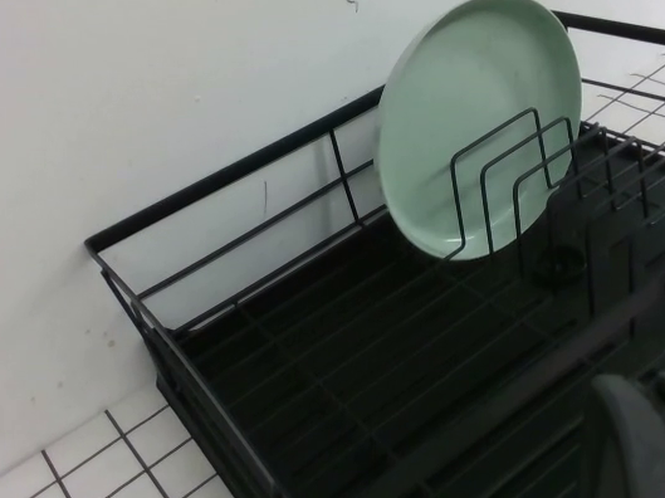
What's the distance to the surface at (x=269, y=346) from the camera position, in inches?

Close to 23.4 inches.

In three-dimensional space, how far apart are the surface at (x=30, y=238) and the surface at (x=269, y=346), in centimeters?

Estimated: 19.1 centimeters.

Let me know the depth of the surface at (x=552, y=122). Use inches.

About 23.3 inches from the camera.

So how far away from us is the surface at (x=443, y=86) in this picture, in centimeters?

The surface at (x=443, y=86) sits about 54.2 centimeters away.

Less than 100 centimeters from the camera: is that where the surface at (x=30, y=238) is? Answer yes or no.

Yes

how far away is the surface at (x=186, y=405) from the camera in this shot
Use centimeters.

It's roughly 55.4 centimeters from the lens.

